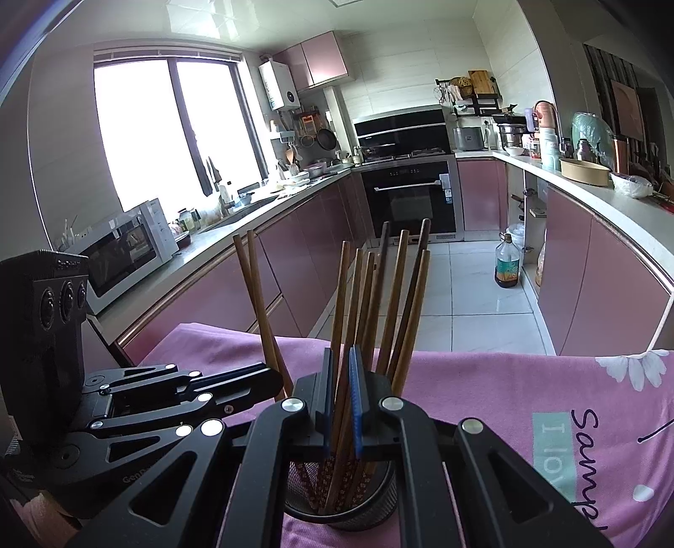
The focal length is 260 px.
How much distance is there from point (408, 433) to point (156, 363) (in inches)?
21.15

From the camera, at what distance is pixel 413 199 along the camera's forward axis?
204.7cm

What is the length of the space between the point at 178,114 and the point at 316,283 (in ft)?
5.015

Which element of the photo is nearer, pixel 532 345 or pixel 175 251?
pixel 175 251

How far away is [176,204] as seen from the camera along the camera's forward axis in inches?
51.49

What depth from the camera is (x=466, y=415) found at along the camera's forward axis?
21.5cm

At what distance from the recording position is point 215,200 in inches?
53.57

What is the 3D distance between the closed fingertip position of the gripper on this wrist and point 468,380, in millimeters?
190

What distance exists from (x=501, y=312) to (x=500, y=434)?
1348 millimetres

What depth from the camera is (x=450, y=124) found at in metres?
1.903

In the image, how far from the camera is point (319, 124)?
2296 mm

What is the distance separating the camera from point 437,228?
2.118 m

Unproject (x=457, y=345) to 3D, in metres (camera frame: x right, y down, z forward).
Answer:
(0.609, 0.271, 1.203)

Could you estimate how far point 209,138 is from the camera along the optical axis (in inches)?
59.18

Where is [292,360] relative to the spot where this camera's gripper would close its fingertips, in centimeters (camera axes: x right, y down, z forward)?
(-6.4, 5.8, 21.5)

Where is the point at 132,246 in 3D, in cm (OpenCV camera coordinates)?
(-69.8, -15.2, 66.0)

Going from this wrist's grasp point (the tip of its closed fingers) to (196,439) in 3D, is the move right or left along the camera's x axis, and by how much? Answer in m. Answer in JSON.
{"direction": "left", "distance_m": 0.041}

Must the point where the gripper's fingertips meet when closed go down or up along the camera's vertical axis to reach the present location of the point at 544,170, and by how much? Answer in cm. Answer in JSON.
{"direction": "up", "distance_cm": 53.7}

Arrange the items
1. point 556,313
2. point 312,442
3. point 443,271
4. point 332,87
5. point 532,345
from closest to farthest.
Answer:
point 312,442 → point 556,313 → point 532,345 → point 443,271 → point 332,87

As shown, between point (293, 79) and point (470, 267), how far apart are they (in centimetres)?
241.1

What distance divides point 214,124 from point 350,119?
139.8 cm

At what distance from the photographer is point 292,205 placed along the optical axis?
1286mm

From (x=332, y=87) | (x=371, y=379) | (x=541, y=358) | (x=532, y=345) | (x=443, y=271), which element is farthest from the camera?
(x=332, y=87)

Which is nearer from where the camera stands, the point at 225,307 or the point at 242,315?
the point at 225,307

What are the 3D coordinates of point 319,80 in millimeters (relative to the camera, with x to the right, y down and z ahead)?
(-176, -2026, 1863)

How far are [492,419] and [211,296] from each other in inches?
33.55

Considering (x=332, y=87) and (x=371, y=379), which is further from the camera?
(x=332, y=87)
